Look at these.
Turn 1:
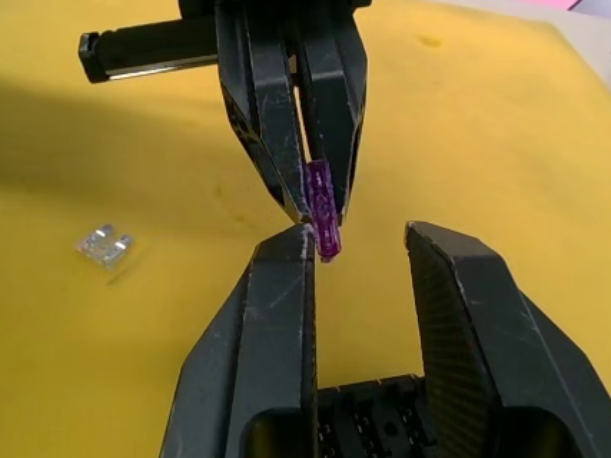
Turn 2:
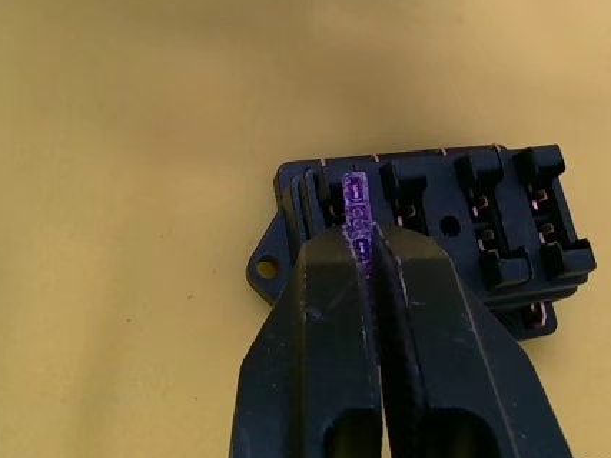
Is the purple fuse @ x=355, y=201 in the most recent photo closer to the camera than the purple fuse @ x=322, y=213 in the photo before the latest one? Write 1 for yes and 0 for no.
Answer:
1
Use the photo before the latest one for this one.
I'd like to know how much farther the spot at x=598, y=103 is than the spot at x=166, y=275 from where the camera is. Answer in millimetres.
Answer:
247
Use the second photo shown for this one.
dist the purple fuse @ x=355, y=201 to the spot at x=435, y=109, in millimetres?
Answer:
66
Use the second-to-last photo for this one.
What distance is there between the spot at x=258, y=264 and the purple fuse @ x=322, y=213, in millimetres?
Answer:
53
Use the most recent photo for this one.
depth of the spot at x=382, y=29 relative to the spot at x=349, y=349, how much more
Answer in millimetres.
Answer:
97
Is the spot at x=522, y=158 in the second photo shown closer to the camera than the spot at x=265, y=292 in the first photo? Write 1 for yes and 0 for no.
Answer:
0
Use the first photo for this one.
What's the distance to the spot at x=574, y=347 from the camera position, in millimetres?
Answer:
67
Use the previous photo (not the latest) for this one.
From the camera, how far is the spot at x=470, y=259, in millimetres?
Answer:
78
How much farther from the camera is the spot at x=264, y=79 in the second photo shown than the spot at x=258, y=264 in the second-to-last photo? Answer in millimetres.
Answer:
70
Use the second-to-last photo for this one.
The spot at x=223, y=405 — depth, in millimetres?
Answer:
63
